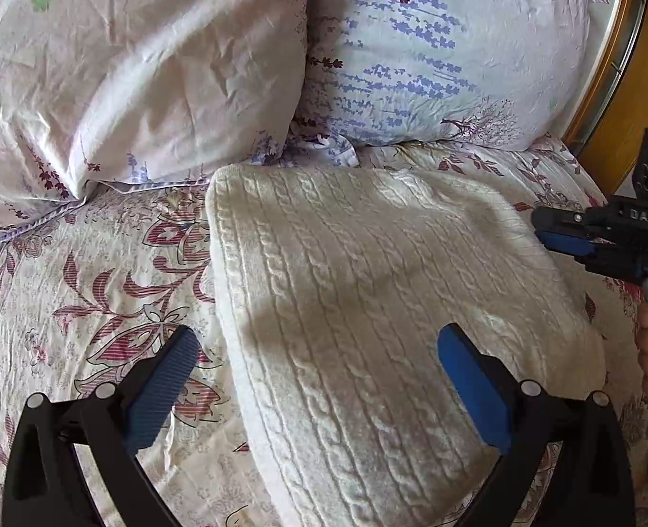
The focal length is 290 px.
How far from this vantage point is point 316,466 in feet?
0.319

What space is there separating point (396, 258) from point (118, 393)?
0.144 meters

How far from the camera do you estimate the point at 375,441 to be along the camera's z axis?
10.3 cm

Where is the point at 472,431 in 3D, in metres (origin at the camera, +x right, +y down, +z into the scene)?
(0.071, 0.081, 0.110)

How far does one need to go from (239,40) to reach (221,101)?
0.048 meters

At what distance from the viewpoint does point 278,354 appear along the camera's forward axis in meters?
0.118

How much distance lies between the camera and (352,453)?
10.1 centimetres

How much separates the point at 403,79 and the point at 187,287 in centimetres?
25.6

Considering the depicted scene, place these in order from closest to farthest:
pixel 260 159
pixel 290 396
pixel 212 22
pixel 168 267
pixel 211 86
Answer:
1. pixel 290 396
2. pixel 212 22
3. pixel 211 86
4. pixel 168 267
5. pixel 260 159

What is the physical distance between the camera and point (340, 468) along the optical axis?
97 millimetres

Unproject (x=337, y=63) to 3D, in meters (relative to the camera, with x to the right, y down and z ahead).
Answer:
(0.013, -0.177, 0.217)

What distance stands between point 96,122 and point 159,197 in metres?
0.095

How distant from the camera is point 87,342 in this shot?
0.500 ft

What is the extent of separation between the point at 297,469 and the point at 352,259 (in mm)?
105

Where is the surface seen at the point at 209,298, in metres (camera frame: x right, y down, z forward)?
(-0.077, 0.024, 0.185)

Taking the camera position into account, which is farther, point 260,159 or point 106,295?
point 260,159

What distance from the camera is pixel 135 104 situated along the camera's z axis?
14.5 cm

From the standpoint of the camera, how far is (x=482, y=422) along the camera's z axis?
0.070 meters

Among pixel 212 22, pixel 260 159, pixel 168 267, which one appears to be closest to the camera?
pixel 212 22

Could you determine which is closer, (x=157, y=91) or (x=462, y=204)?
(x=157, y=91)

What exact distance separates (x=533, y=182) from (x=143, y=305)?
0.463m

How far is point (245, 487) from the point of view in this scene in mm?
121
